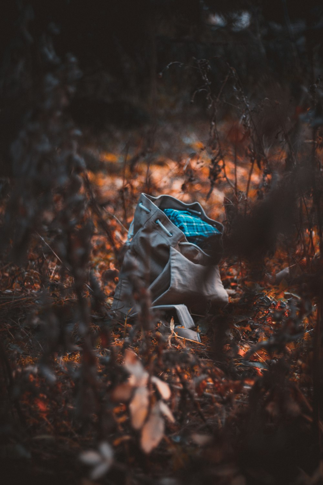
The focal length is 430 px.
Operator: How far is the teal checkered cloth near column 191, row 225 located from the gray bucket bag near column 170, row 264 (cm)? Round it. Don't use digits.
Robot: Seventeen centimetres.
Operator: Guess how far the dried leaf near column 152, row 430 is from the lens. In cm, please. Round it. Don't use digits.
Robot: Sixty-six centimetres.
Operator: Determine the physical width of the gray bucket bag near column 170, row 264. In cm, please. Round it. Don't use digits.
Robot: Thirty-three centimetres.
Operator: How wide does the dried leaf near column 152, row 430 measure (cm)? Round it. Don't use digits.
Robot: Three centimetres.
